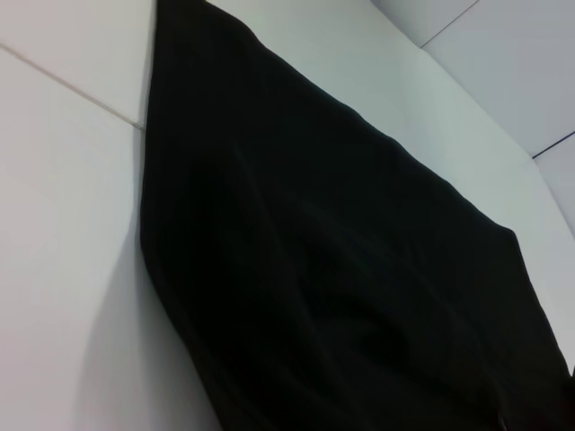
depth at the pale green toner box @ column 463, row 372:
no pale green toner box in this image
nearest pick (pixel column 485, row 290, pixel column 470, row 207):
pixel column 485, row 290
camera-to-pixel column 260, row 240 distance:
29.6 cm
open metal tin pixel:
can't see any open metal tin
